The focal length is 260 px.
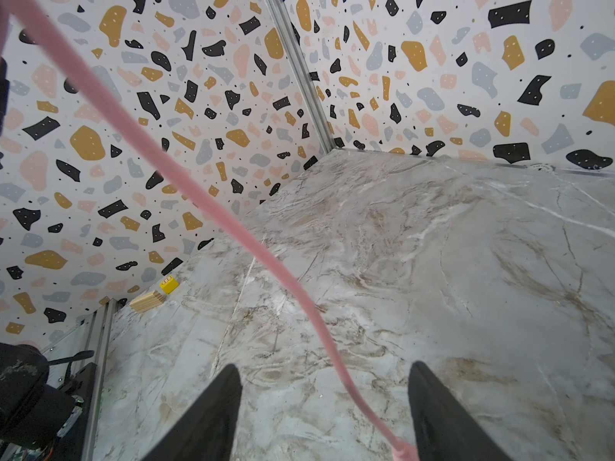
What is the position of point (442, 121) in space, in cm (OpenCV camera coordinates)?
(27.4, -20.7, 50.2)

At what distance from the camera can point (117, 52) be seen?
57.7cm

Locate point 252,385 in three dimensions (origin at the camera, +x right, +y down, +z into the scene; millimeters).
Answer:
(-66, 178, 326)

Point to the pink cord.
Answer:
(281, 271)

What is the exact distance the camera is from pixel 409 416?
9.02 inches

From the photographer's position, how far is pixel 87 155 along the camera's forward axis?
0.597 m

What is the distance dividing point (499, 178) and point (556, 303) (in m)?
0.227

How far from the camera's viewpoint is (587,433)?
17.3cm

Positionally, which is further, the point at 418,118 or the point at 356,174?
the point at 356,174

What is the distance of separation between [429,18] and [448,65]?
3.08 inches

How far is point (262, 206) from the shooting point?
71.9 cm

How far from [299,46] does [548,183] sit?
66.2 centimetres

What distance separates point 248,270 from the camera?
1.692 feet

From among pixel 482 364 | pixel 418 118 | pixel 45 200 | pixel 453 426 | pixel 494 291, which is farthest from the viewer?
pixel 45 200

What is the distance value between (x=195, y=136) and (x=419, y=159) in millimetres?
554

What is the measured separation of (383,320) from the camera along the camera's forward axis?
1.014 ft

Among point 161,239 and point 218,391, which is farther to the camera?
point 161,239

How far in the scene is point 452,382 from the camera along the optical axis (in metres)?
0.232
